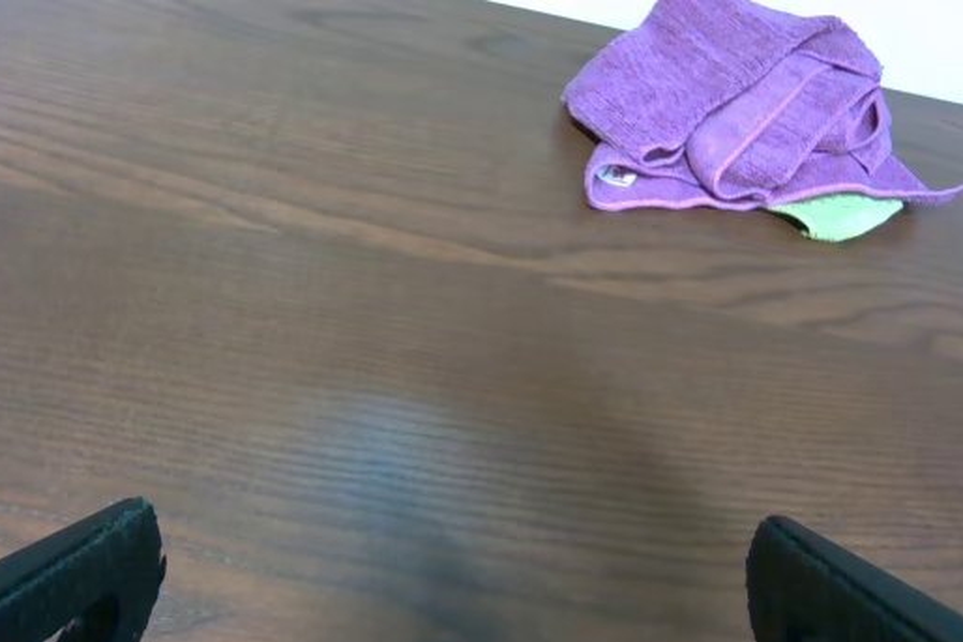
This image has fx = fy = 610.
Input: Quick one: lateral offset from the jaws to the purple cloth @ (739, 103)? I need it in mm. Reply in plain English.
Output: Laterally, the purple cloth @ (739, 103) lies away from the gripper tips by 181mm right.
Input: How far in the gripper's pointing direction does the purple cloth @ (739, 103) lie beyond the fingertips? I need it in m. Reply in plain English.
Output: For the fingertips to be even with the purple cloth @ (739, 103), the arm must advance 0.342m.
